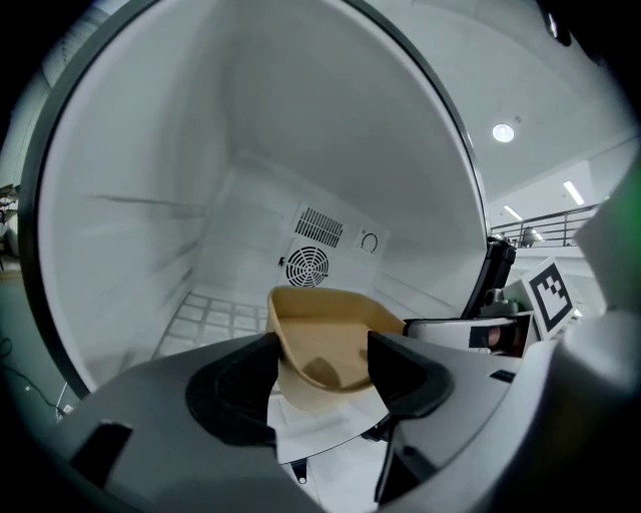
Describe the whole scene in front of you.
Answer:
Your gripper's dark fingers are holding a tan, open-topped container in front of a large white compartment with a dark rim. Vents and a round grille are visible on the compartment's back wall. To the right are a black-and-white square marker, a railing and ceiling lights.
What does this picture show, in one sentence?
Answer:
A gripper holds a tan open container in front of a white, dark-rimmed compartment with vents at the back.
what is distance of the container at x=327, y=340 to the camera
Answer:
The scene depth at the container at x=327, y=340 is 0.133 m.
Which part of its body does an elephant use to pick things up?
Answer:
An elephant uses its trunk to pick things up.
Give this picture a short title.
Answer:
Gripper holding a tan container
